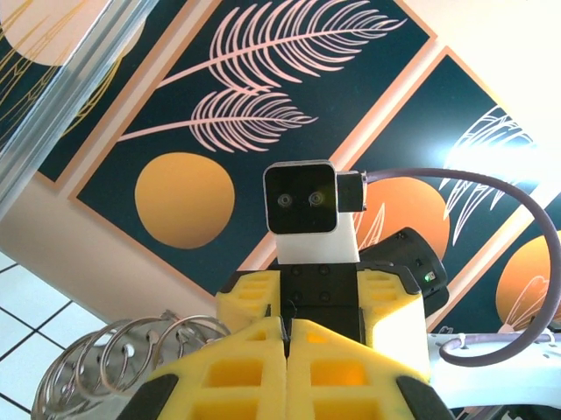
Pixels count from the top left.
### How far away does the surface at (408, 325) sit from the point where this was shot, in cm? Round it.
about 13 centimeters

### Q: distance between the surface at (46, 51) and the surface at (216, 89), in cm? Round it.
about 25 centimeters

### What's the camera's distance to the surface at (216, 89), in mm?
about 593 millimeters

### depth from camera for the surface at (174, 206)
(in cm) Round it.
about 63 centimeters

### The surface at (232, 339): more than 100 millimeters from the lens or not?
no

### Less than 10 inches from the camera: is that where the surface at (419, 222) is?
no

